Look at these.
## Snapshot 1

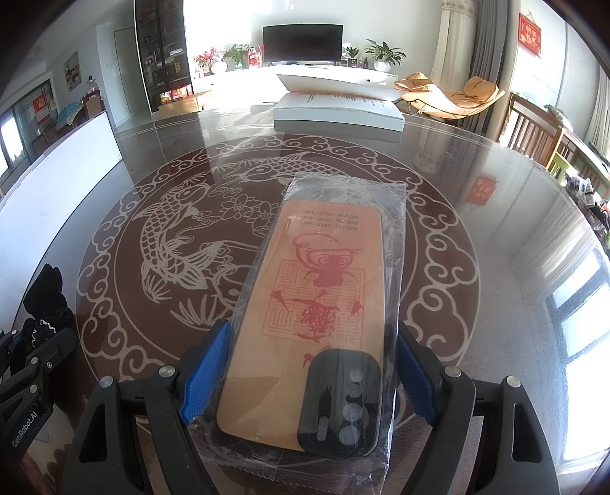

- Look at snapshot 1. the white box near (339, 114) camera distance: 30.2 cm
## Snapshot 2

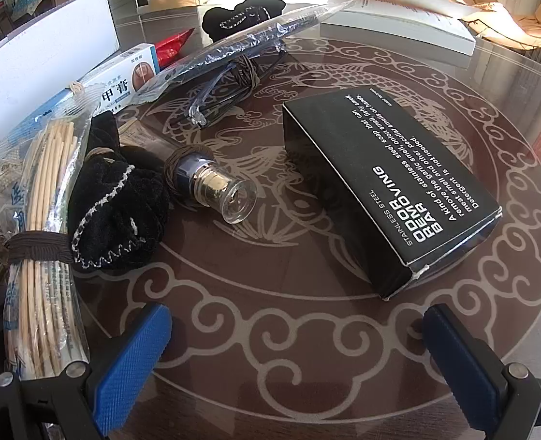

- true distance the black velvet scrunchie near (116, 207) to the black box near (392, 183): 10.3 cm
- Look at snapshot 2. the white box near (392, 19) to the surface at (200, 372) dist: 39.5 cm
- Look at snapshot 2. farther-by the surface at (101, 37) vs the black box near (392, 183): 18.3 cm
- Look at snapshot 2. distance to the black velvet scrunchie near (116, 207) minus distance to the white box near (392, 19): -18.3 cm
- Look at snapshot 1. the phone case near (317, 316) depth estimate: 8.9 cm
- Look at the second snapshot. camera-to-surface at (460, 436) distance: 7.5 cm
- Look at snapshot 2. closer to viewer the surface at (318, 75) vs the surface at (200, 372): The surface at (200, 372)
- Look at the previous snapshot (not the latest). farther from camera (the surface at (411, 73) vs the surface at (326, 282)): The surface at (411, 73)
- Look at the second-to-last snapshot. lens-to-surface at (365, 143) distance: 26.6 cm
